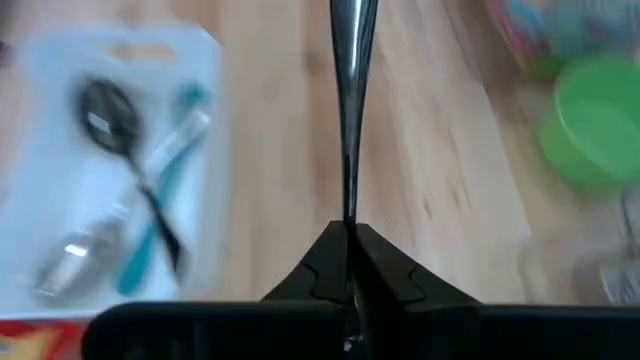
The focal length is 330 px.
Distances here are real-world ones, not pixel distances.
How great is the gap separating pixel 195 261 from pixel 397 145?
19.6 centimetres

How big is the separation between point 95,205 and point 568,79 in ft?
1.343

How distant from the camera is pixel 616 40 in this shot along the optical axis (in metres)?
0.266

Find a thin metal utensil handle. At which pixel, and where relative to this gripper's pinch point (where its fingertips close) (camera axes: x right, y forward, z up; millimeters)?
(350, 120), offset (-2, -15, 36)

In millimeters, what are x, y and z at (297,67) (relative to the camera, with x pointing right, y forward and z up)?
(-23, 329, 115)

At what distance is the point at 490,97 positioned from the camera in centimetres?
31.6

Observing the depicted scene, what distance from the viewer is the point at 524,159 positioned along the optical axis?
0.951 feet

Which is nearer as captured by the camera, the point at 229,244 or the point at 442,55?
the point at 229,244

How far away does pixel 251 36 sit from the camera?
34.5 centimetres

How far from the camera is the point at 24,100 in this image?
0.308 meters

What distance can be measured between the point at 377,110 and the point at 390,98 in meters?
0.020

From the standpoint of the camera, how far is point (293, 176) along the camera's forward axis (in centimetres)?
28.1

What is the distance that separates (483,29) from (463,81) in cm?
7.9

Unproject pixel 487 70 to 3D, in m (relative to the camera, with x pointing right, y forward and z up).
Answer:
(0.171, 0.329, 0.113)

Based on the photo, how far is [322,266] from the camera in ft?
0.235

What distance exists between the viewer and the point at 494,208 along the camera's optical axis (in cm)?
27.1

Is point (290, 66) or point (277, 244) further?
point (290, 66)
